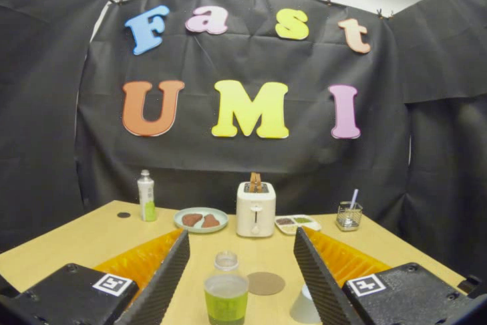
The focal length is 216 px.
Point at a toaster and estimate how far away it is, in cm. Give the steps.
Pixel: (256, 208)
Edges: (236, 209), (275, 209)
Size in the image = 275 - 236 = 39 px
Actual size ≈ 12.0 cm
Distance from the camera = focal length · actual size / size in the image = 216 · 12.0 / 39 = 66.5 cm
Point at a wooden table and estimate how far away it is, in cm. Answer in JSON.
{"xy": [73, 243], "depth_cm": 39.8}
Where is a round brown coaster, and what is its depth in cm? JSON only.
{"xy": [266, 283], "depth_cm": 37.1}
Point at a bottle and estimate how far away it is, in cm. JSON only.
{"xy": [226, 296], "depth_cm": 20.5}
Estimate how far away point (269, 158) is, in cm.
92.9
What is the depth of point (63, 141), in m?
0.80
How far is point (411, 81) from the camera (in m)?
0.83
